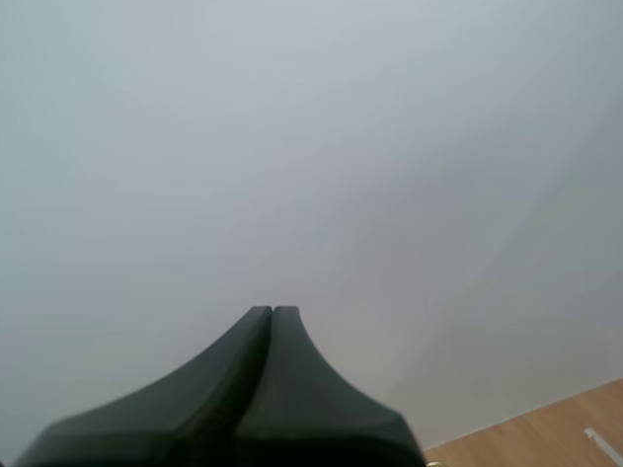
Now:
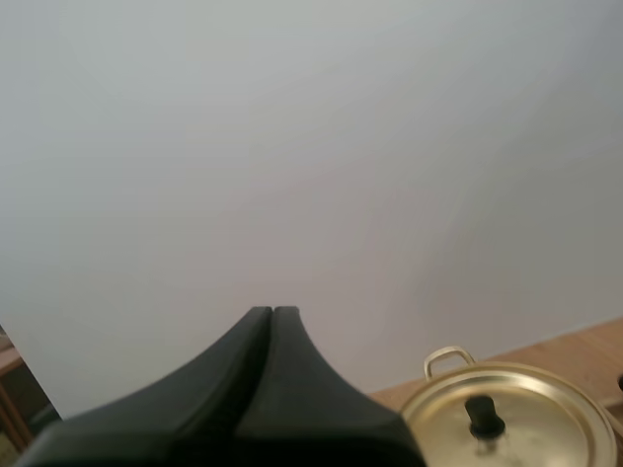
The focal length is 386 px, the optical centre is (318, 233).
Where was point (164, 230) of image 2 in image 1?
[164, 361]
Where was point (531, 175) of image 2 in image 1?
[496, 298]
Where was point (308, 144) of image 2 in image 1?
[304, 283]
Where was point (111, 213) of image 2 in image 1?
[109, 351]
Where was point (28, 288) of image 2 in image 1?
[18, 423]
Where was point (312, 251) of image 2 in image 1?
hidden
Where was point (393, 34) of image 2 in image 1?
[383, 187]
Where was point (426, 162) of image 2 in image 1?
[408, 293]
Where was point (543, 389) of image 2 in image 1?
out of view
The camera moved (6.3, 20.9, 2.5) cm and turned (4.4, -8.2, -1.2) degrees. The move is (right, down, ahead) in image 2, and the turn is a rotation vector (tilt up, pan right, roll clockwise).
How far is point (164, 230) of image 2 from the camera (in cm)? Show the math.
Match in image 1: (164, 361)
Lens distortion: small
With the camera's turn undone = (164, 361) rotated by (-4.4, 8.2, 1.2) degrees = (219, 385)
Disparity in y = 385 - 230 = 155 px
Pixels from centre = 385 - 233 = 152 px
Depth = (focal length * move down - pixels from centre * move ahead) / disparity = (386 * 20.9 - 152 * 2.5) / 155 = (8067.4 - 380) / 155 = 7687.4 / 155 = 49.6 cm
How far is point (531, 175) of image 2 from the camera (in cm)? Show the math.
Match in image 1: (496, 298)
Lens distortion: small
With the camera's turn undone = (496, 298) rotated by (-4.4, 8.2, 1.2) degrees = (570, 340)
Disparity in y = 340 - 175 = 165 px
Pixels from centre = 340 - 233 = 107 px
Depth = (focal length * move down - pixels from centre * move ahead) / disparity = (386 * 20.9 - 107 * 2.5) / 165 = (8067.4 - 267.5) / 165 = 7799.9 / 165 = 47.3 cm
